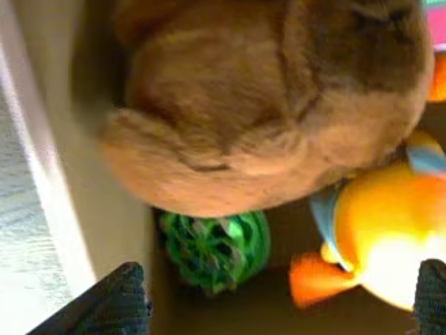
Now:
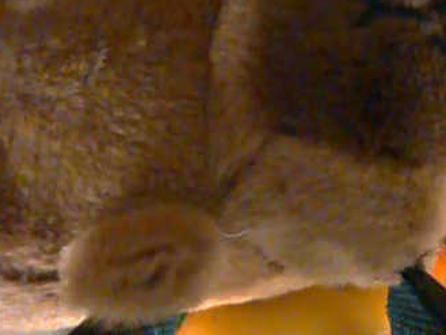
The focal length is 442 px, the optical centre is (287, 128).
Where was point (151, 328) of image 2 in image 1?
on the gripper
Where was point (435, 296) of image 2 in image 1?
on the gripper
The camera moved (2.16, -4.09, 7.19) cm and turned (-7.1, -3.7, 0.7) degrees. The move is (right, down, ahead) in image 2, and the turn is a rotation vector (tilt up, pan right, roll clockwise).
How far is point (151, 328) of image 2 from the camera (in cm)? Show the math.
Same point in image 1: it moves with the camera, so can't triangulate
Depth ≈ 7.8 cm
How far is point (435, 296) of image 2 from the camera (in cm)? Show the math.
Same point in image 1: it moves with the camera, so can't triangulate
Depth ≈ 7.4 cm
